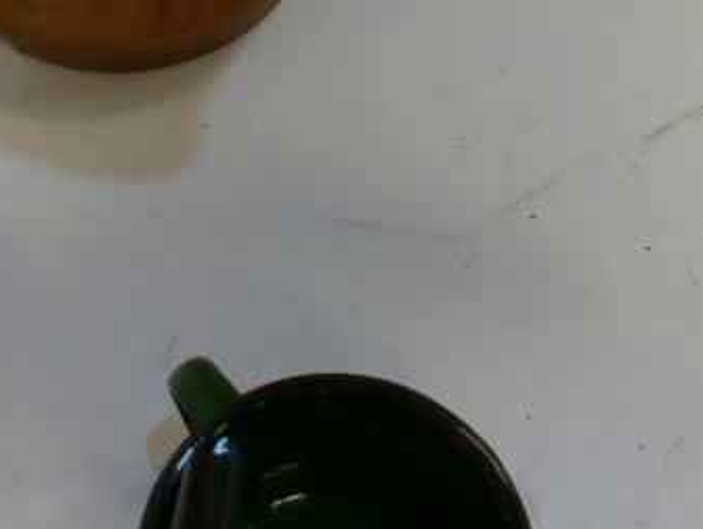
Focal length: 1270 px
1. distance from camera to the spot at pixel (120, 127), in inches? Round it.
16 in
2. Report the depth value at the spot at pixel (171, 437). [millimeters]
373 mm
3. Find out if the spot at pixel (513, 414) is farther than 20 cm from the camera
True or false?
true
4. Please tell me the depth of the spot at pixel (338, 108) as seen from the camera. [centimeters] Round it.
42 cm
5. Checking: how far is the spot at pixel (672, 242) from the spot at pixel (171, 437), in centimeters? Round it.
17 cm
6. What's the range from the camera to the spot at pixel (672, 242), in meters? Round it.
0.40 m
